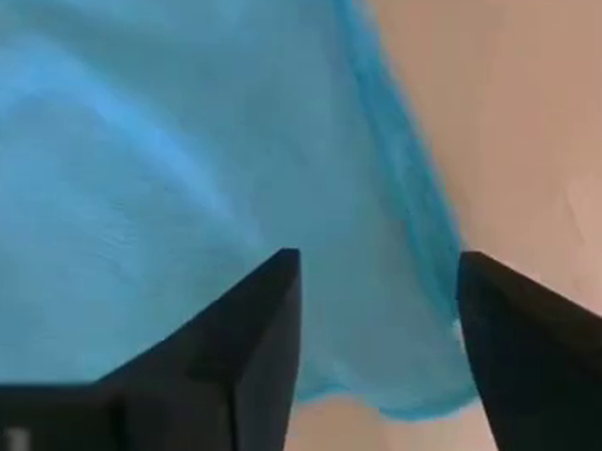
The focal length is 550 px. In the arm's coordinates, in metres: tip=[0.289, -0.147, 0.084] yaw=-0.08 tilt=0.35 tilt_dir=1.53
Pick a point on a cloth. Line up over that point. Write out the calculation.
Cloth: at (108, 89)
Spot straight below the gripper: (352, 245)
Gap right in the image ≈ -0.093 m
Gap up in the image ≈ 0.059 m
Image right, in the arm's axes = (cos(yaw), sin(yaw)) = (cos(-0.08), sin(-0.08)) = (0.997, -0.080)
Image up, in the arm's axes = (-sin(yaw), cos(yaw)) = (0.080, 0.997)
Move = gap right × image right + gap up × image up = -0.093 × (0.997, -0.080) + 0.059 × (0.080, 0.997) = (-0.088, 0.066) m
New position = tip + move = (0.289, -0.147) + (-0.088, 0.066) = (0.201, -0.081) m
Length of the move = √((-0.088)² + 0.066²) = 0.110 m
Lined up already (within 0.02 m)? 0.110 ≥ 0.02, so no
